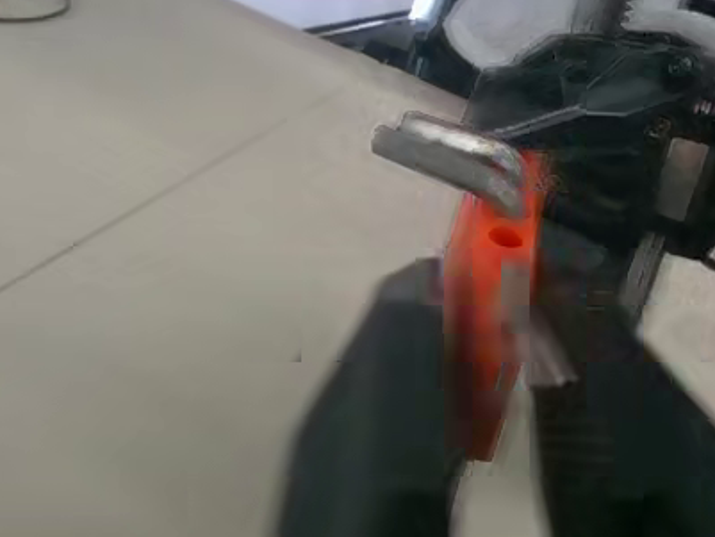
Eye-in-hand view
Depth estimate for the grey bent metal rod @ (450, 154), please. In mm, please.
around 86 millimeters

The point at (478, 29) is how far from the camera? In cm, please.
around 76.8 centimeters

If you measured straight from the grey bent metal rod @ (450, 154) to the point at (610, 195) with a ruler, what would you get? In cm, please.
around 9.4 centimeters

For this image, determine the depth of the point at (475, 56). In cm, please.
around 77.0 centimeters

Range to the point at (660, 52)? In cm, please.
around 15.0 centimeters

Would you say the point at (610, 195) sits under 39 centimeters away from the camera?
yes

